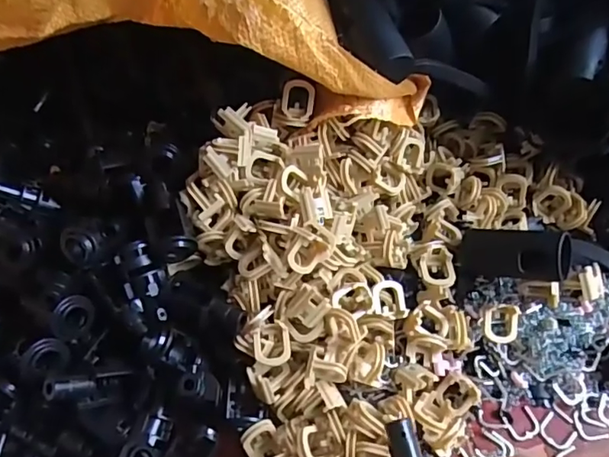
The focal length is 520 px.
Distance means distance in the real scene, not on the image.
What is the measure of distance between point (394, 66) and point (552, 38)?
0.114 meters

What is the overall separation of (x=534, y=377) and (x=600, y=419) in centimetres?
4.4

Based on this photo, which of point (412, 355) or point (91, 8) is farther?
point (412, 355)

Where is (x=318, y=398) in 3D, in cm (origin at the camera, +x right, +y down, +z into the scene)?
(0.8, 10.1, 31.0)

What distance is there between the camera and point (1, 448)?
1.005 feet

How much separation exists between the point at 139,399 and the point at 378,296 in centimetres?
16.0

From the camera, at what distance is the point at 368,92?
1.087 feet

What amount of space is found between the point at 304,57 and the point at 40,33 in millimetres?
144

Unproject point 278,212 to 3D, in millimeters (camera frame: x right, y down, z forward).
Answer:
(-16, -10, 323)

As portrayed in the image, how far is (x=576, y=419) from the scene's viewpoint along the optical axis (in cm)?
32.0

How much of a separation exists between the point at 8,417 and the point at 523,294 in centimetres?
33.0

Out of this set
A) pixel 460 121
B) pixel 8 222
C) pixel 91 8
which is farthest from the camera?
pixel 460 121

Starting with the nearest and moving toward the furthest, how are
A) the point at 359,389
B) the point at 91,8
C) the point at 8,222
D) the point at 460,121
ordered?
the point at 91,8 → the point at 359,389 → the point at 8,222 → the point at 460,121

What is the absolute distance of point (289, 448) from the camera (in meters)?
0.304

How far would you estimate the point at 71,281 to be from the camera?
12.42 inches

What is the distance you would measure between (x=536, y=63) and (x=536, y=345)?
0.185 metres

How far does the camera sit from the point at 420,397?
320 mm

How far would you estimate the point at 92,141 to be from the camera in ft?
1.324

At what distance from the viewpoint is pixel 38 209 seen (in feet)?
1.210

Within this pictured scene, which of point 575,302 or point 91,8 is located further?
point 575,302

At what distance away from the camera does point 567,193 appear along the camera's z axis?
37.3cm

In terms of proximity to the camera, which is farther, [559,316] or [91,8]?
[559,316]

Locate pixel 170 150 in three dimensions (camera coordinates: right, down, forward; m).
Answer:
(-0.087, -0.050, 0.338)
